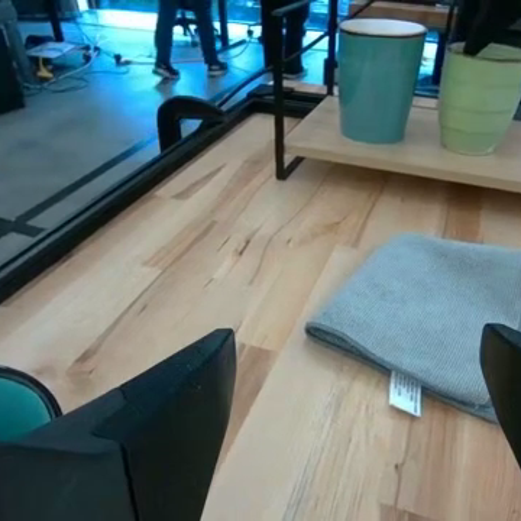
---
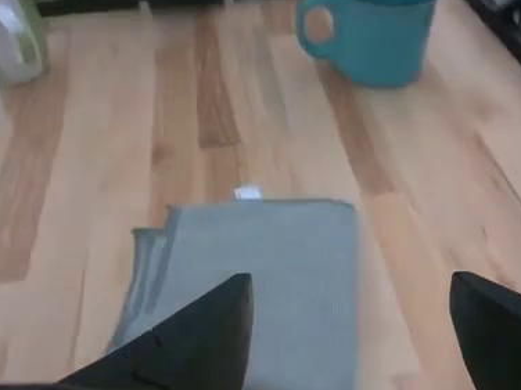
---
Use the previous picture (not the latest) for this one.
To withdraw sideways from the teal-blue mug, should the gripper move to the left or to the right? left
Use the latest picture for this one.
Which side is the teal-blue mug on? right
